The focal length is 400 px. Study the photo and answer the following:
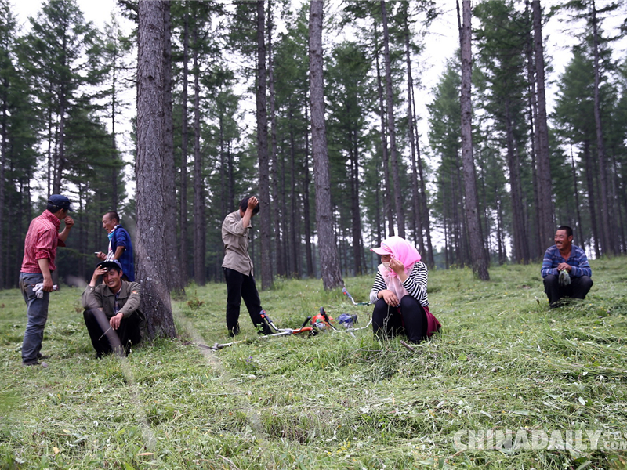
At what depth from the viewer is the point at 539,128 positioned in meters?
15.1

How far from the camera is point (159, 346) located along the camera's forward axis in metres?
4.90

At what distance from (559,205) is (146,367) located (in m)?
40.2

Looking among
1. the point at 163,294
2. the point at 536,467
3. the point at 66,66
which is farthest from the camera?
the point at 66,66

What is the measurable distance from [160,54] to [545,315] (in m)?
6.12

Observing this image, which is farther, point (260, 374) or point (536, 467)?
point (260, 374)

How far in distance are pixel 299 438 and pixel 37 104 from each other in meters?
22.7

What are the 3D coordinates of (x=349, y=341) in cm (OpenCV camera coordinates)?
(35, 105, 393)

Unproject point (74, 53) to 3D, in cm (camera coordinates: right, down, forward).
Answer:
(-1145, -870, 1929)

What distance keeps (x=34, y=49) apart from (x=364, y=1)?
15.1m

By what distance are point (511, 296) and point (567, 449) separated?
20.1ft

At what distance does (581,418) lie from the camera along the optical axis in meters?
2.13

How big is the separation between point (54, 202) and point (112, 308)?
157 cm

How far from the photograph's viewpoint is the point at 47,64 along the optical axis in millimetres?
18506

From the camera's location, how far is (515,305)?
19.8 ft

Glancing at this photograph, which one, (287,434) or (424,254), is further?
(424,254)

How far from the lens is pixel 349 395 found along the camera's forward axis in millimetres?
2808

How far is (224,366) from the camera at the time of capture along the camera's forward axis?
3924mm

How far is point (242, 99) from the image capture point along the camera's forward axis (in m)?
19.5

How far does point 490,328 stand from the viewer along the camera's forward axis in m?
4.29

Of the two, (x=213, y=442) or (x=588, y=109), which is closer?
(x=213, y=442)

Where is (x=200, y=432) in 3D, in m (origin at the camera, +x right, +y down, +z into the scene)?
(-0.66, 1.15, 2.34)

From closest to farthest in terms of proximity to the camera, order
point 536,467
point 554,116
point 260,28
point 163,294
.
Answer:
point 536,467 → point 163,294 → point 260,28 → point 554,116
